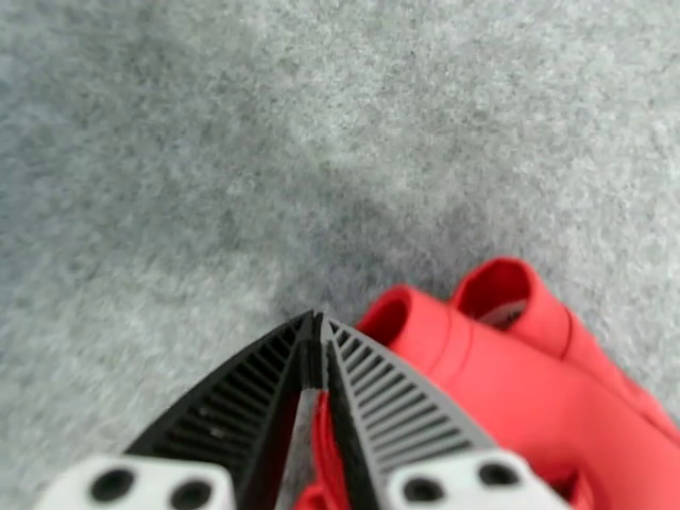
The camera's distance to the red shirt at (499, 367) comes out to 143 millimeters.
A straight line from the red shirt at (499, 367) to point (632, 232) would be 90 millimeters long.
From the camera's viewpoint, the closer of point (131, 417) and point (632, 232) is point (131, 417).
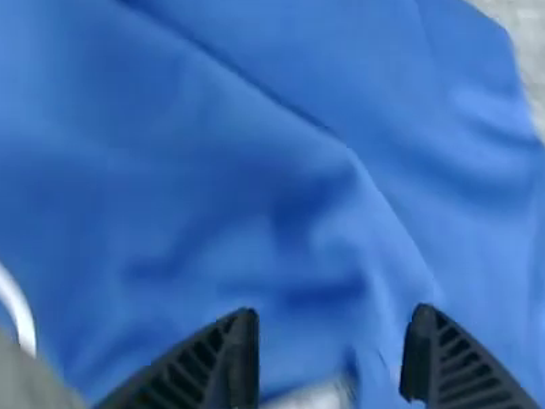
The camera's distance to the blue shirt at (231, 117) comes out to 205 millimeters.
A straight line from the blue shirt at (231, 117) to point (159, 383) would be 118 millimeters long.
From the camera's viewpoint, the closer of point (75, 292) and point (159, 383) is point (159, 383).
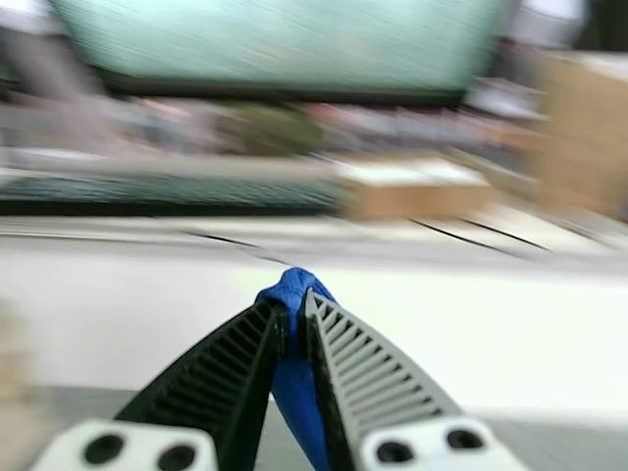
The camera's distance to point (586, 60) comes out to 548 millimeters.
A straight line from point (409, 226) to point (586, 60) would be 295 millimeters long.
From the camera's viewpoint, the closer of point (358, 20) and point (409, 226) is point (409, 226).
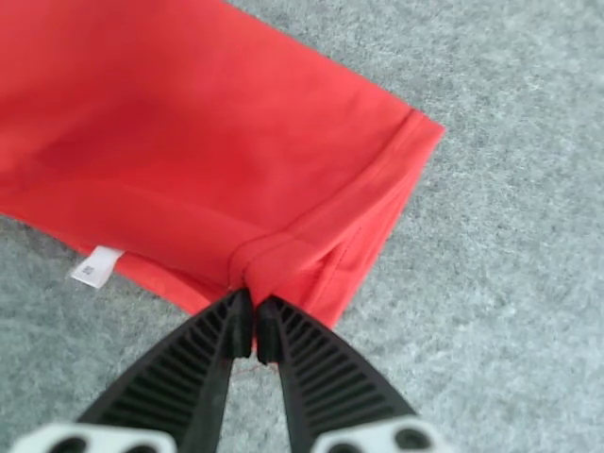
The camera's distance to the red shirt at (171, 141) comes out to 191 millimeters.
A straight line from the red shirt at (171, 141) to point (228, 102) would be 31 millimeters long.
